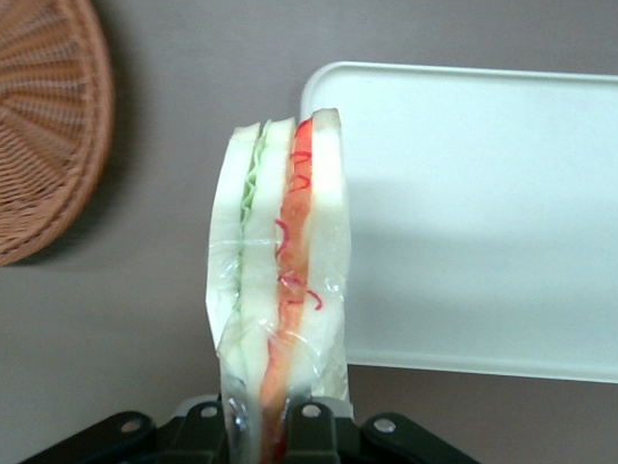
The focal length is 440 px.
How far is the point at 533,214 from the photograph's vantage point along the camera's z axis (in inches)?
14.98

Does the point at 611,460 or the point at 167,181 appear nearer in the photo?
the point at 167,181

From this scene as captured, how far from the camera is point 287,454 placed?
93 mm

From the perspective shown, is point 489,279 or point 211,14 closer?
point 211,14

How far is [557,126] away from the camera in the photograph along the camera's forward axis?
36.4 cm

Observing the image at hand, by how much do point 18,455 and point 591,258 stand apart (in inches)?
23.90

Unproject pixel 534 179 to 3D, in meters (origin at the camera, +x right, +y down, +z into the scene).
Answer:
(0.191, -0.045, 0.374)

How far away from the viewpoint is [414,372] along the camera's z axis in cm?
42.3

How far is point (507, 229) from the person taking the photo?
38.5 centimetres

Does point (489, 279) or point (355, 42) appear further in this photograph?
point (489, 279)

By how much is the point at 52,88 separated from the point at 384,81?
0.274 meters

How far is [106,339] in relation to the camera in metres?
0.432

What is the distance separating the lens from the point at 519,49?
35.4 cm

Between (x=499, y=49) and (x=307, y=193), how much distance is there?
282 millimetres

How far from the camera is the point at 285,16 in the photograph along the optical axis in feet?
1.173

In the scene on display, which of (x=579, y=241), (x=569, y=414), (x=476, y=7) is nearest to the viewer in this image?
(x=476, y=7)

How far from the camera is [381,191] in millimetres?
384

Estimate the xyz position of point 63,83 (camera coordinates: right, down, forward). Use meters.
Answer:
(-0.203, -0.122, 0.361)

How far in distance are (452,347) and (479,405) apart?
70 mm

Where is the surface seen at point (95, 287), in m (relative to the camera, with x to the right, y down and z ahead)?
(-0.204, 0.053, 0.419)

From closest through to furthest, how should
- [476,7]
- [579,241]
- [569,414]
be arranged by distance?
[476,7]
[579,241]
[569,414]

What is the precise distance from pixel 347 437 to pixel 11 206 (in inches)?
15.73

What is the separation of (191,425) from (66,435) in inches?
17.66
